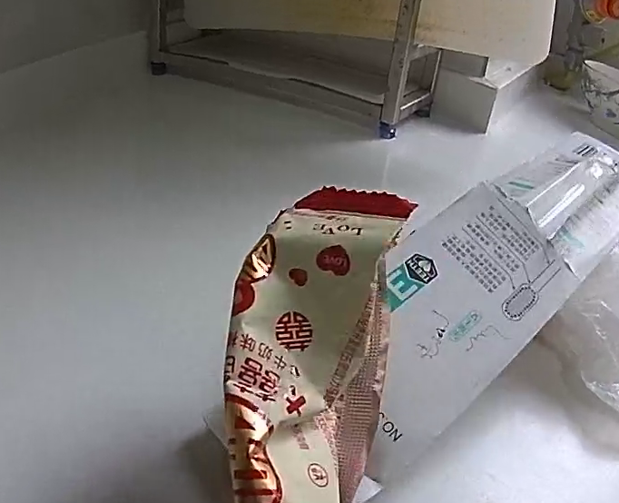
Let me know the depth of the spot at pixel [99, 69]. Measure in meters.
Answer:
It's about 0.404 meters away.
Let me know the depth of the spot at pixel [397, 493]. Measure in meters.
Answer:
It's about 0.152 meters away.
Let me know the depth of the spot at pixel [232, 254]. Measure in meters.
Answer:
It's about 0.241 meters away.
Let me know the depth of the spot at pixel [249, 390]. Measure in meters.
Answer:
It's about 0.112 meters away.
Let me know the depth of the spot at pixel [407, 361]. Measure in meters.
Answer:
It's about 0.158 meters away.
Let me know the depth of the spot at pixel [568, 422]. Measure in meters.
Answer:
It's about 0.184 meters away.
